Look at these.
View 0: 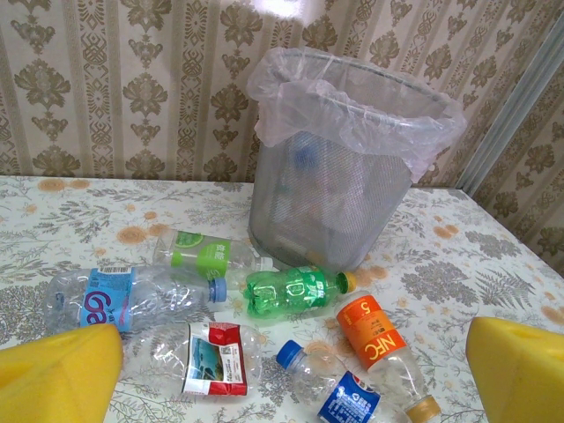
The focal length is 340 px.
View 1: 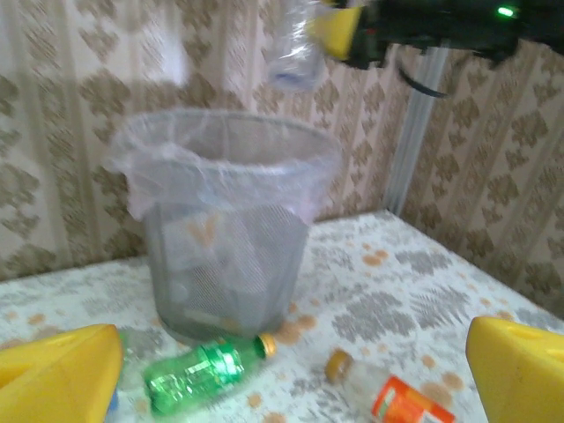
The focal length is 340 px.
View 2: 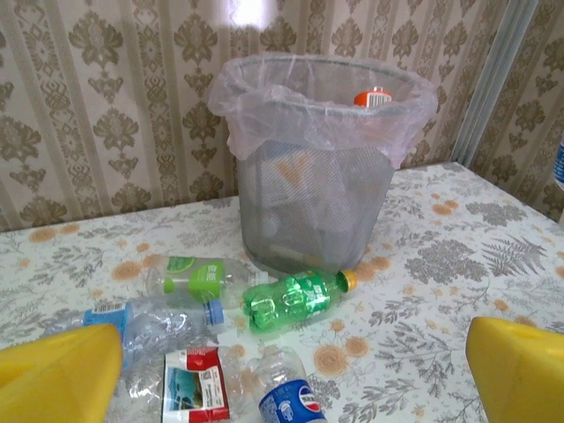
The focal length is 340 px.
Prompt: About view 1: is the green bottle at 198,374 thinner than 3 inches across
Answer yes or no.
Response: Yes.

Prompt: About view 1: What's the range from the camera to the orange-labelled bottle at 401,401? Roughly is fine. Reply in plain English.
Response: Somewhere near 14 inches.

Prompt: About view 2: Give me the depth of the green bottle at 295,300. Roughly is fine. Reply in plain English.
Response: 17 inches.

